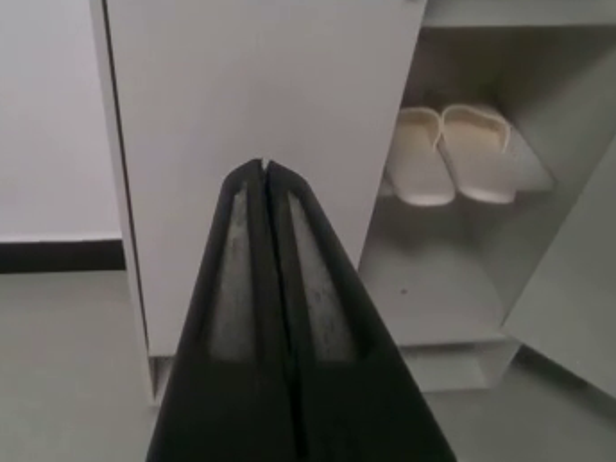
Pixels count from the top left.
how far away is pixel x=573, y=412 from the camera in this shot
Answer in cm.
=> 104.6
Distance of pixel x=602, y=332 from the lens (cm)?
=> 81.6
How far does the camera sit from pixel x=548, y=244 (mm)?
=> 795
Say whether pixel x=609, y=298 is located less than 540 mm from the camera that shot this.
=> No.
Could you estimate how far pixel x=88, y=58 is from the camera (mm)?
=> 772
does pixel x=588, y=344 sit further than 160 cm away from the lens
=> No.
